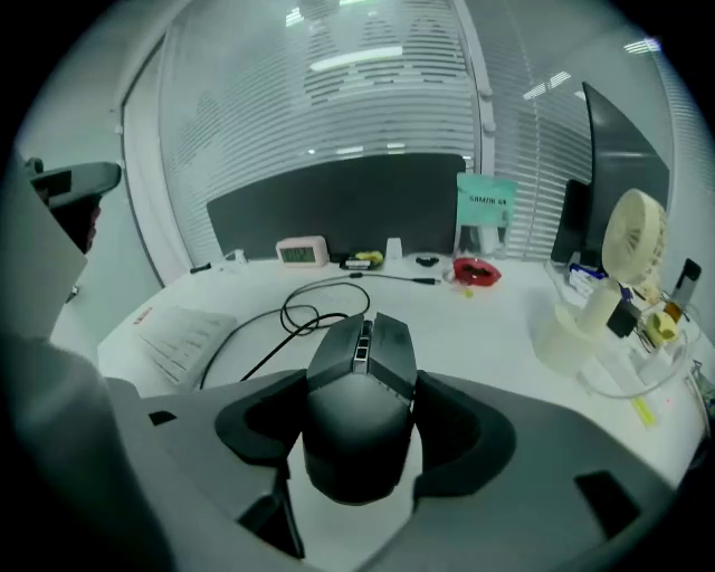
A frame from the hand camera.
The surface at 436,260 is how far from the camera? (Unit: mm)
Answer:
About 376 millimeters.
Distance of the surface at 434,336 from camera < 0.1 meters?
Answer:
no
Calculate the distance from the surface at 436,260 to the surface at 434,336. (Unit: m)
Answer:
Around 0.219 meters, point to point.
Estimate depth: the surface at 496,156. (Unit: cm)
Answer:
Estimated at 29.7 centimeters.
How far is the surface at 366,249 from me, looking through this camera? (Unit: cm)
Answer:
Approximately 44.5 centimeters.
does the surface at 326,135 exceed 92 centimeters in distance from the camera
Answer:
no
